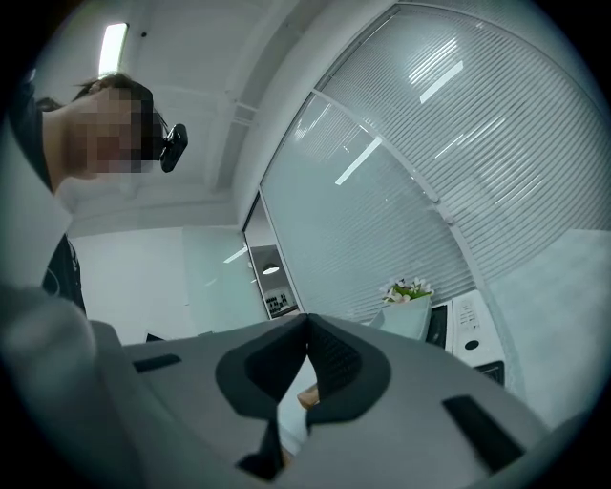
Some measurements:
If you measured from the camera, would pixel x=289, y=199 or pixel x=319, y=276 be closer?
pixel x=319, y=276
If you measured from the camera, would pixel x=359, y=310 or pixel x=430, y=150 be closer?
pixel x=430, y=150
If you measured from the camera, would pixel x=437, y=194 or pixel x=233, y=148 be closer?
pixel x=437, y=194
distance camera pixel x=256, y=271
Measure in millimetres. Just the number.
2114
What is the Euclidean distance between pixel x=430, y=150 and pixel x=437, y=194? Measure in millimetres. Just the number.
189
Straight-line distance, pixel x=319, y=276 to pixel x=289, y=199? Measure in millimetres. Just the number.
672
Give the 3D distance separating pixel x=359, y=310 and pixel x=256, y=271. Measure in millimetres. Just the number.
1736
